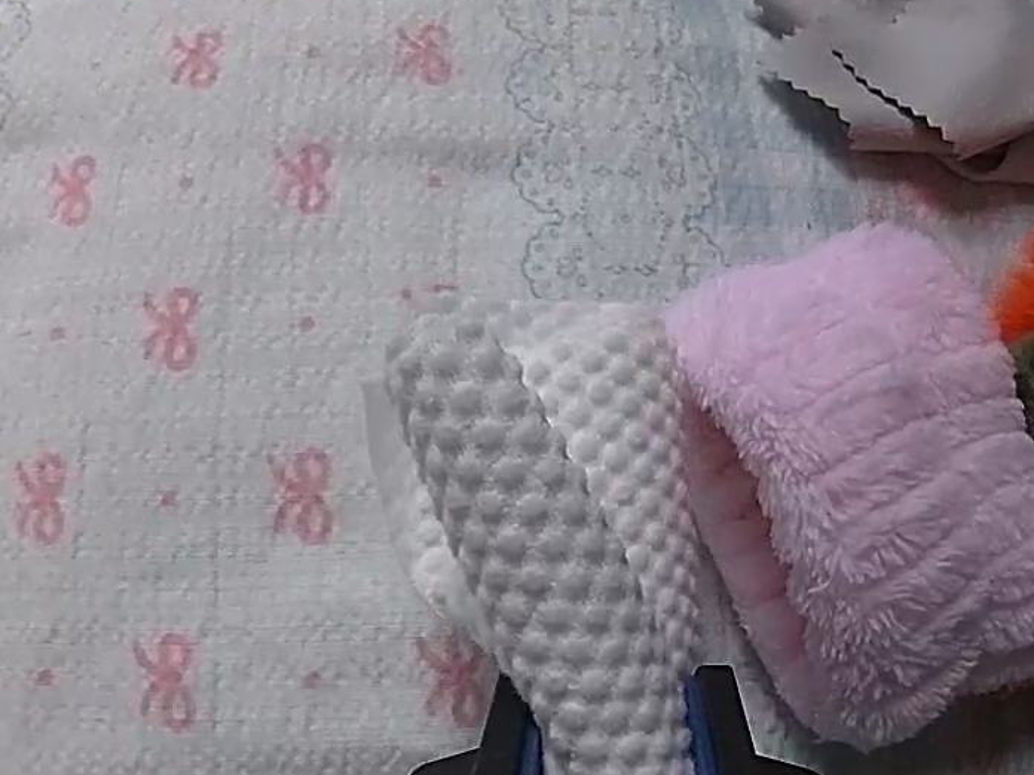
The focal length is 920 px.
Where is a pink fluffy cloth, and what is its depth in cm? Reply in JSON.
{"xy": [886, 524], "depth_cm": 11.5}
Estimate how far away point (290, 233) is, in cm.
15.6
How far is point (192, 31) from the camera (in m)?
0.162
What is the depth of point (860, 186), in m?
0.184
